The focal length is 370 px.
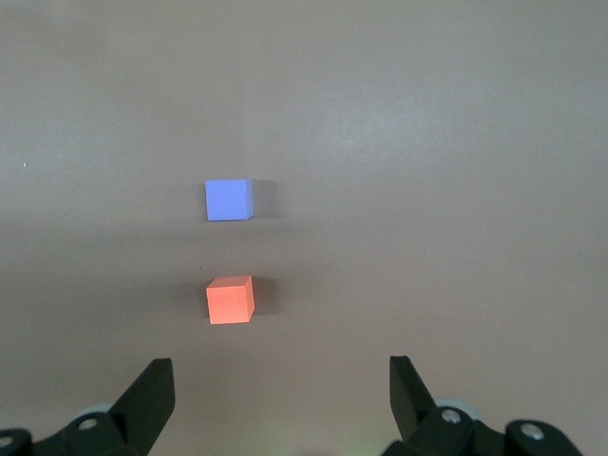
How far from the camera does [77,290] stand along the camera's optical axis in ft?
2.102

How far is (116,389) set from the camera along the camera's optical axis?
673 millimetres

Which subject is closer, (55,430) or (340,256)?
(340,256)

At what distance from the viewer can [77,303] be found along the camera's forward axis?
2.116 feet

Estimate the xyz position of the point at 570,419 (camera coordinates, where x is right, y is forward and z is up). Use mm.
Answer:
(480, 662, -345)

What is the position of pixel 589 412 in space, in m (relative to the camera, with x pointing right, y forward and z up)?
(0.511, 0.659, -0.331)

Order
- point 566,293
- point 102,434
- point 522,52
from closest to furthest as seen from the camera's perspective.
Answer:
1. point 102,434
2. point 522,52
3. point 566,293

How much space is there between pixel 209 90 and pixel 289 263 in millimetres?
306

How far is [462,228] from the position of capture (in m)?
0.606

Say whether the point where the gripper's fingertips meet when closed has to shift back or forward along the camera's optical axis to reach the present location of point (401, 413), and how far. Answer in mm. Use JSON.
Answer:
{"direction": "back", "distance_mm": 22}

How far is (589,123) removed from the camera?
571mm

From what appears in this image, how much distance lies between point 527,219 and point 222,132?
0.517 metres

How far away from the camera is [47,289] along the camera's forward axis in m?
0.641

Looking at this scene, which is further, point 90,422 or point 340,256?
point 340,256

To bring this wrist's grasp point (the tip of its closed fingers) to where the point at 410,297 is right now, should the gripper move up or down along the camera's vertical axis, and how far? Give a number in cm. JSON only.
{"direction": "down", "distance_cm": 5.7}

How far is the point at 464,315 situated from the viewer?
2.075ft

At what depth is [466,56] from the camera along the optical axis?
0.558 metres

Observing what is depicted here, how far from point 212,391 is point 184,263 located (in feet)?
0.806

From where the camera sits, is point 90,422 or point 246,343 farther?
point 246,343

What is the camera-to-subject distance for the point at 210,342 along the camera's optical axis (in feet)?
2.142

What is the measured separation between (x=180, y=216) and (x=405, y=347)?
0.448 meters

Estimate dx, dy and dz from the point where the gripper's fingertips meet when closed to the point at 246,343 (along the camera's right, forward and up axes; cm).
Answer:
(-9.5, 48.8, -14.2)

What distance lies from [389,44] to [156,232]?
0.480m

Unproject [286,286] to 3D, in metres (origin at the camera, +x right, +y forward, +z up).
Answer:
(-0.034, 0.631, -0.097)

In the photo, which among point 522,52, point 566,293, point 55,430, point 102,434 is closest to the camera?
point 102,434

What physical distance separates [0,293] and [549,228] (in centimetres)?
95.0

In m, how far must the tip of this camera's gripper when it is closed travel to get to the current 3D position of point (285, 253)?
0.458
